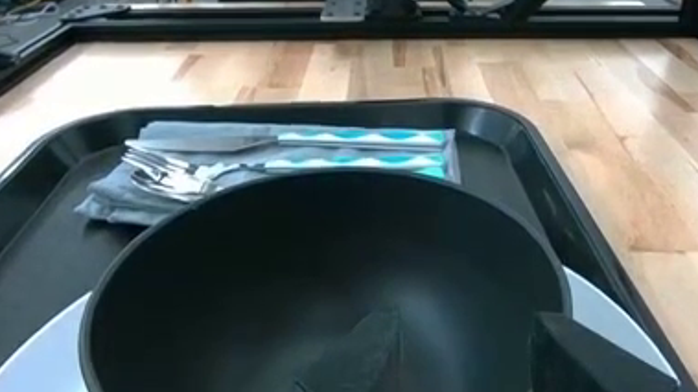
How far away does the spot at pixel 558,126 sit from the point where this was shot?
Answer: 48.3 centimetres
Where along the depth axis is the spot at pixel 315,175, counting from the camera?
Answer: 25.6 centimetres
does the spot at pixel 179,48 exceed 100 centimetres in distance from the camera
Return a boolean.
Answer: False
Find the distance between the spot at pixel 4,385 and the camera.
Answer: 23.2 centimetres
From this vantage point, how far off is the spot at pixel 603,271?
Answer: 28.3 centimetres
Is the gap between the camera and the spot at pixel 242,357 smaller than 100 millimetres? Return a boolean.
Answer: False
